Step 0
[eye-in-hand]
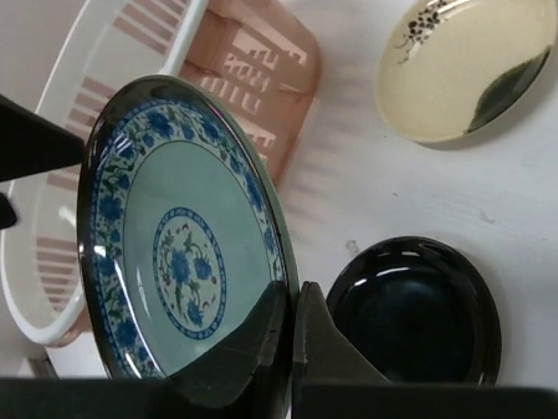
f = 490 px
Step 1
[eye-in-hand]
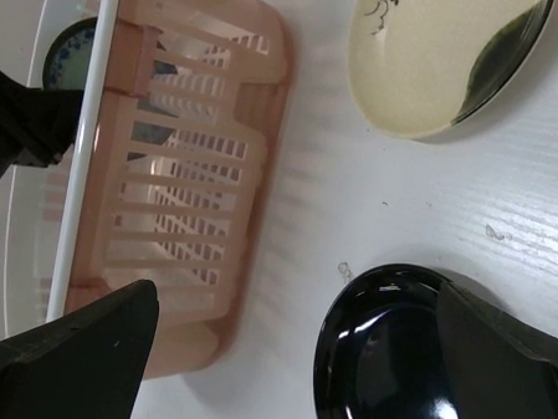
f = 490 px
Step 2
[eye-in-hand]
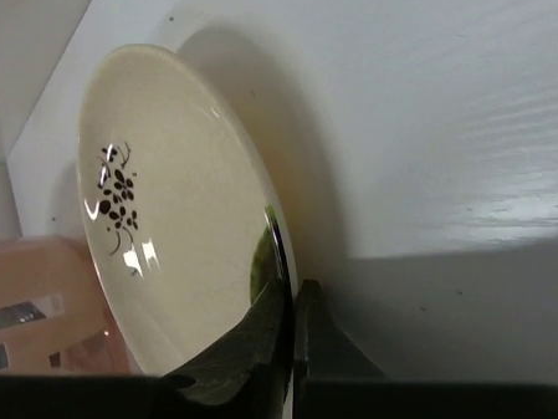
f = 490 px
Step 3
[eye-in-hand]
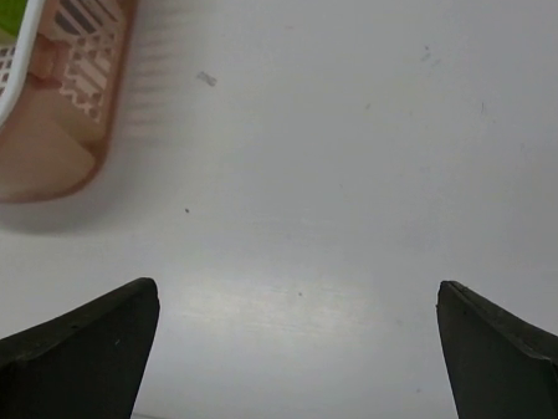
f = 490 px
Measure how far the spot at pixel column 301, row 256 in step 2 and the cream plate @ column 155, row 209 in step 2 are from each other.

9.4 cm.

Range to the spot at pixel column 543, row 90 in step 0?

33.1 cm.

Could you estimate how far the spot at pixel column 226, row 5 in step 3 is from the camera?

62.9 cm.

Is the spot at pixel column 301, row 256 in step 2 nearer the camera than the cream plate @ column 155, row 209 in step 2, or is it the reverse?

The spot at pixel column 301, row 256 in step 2.

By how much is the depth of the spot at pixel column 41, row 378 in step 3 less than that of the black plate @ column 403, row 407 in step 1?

18.6 cm.

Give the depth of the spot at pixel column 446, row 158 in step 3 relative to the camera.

47.5 cm.

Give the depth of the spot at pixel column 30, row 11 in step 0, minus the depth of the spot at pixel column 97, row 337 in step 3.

61.2 cm.

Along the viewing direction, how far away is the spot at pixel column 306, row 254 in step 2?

15.0 cm.

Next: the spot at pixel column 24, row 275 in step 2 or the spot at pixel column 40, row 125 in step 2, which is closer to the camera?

The spot at pixel column 24, row 275 in step 2.

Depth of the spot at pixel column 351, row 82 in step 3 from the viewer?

53.7 cm.

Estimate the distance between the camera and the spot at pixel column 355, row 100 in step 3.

52.8 cm.

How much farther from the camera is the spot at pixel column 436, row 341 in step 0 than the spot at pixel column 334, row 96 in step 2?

19.5 cm.

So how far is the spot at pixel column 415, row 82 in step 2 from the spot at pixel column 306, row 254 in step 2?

6.4 cm.

